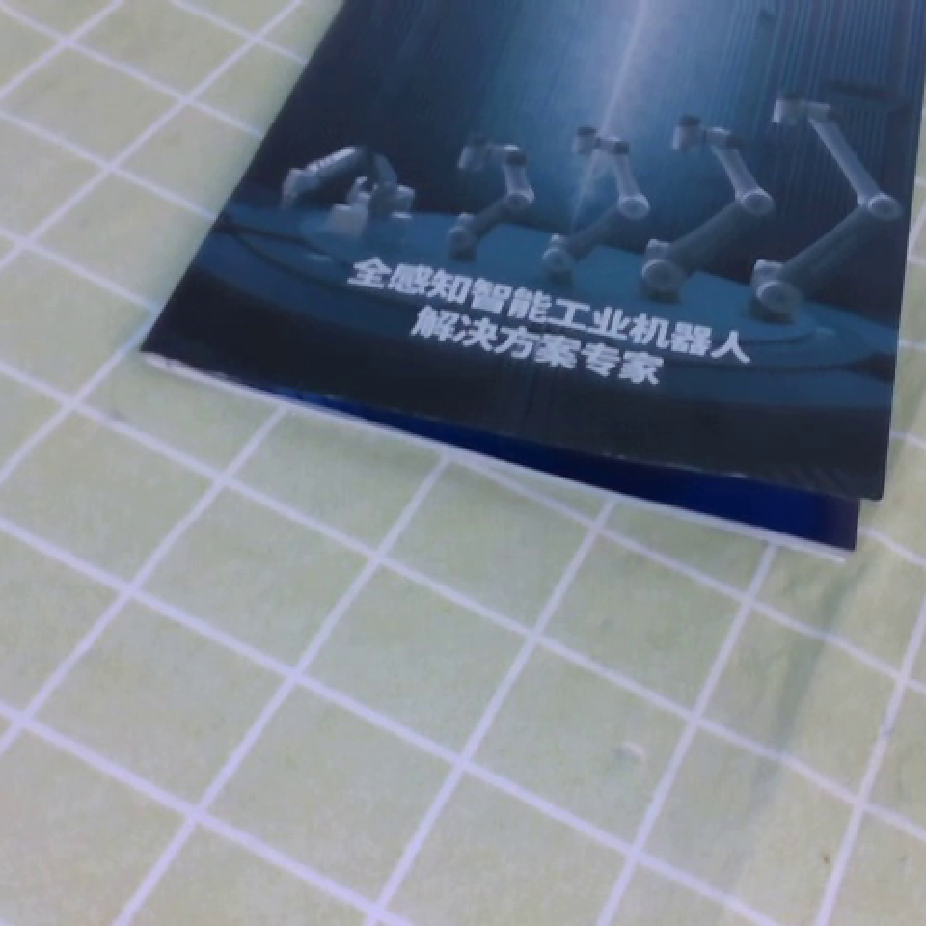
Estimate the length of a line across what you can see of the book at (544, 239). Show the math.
Actual size ≈ 22.2 cm
Endpoints: (225, 207), (904, 275)
Apparent size = √((904 - 225)² + (275 - 207)²) = 682 px
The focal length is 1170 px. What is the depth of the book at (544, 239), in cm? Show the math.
Depth = focal length × actual size / apparent size = 1170 × 22.2 / 682 = 38.1 cm
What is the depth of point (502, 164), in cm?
39.8
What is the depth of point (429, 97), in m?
0.411
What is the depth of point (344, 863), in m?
0.280
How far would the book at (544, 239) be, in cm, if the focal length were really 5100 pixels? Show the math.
Depth = focal length × actual size / apparent size = 5100 × 22.2 / 682 = 166.0 cm
